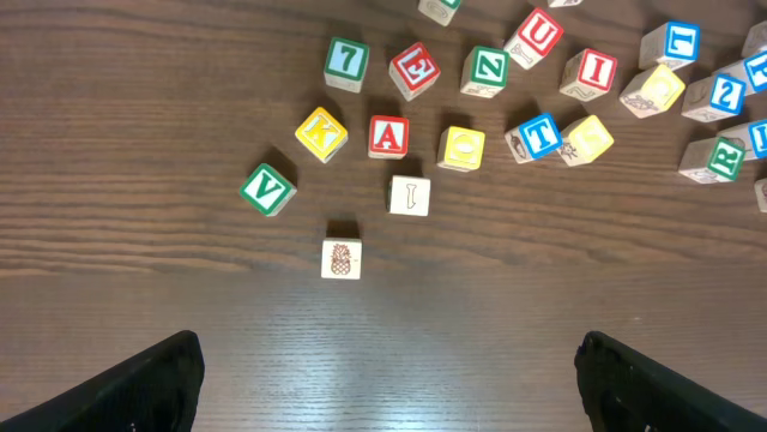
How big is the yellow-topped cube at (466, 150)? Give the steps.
True size ≈ 3.5 cm
Edges: (439, 146), (482, 153)
Size in pixels = √((482 - 439)² + (153 - 146)²) = 44 px
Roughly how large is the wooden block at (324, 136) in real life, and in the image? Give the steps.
True size ≈ 3.3 cm
Edges: (307, 119), (337, 150)
Size in pixels = √((337 - 307)² + (150 - 119)²) = 43 px
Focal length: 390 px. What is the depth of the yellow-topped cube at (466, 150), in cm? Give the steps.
Depth = focal length × true size / size in pixels = 390 × 3.5 / 44 = 31.0 cm
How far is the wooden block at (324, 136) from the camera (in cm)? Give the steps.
Depth = focal length × true size / size in pixels = 390 × 3.3 / 43 = 29.9 cm
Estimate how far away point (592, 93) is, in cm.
33.0
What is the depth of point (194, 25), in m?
0.322
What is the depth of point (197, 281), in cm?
32.5
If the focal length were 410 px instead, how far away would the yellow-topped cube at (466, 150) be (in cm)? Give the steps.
Depth = focal length × true size / size in pixels = 410 × 3.5 / 44 = 32.6 cm
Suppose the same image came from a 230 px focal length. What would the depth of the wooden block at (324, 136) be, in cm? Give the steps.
Depth = focal length × true size / size in pixels = 230 × 3.3 / 43 = 17.7 cm
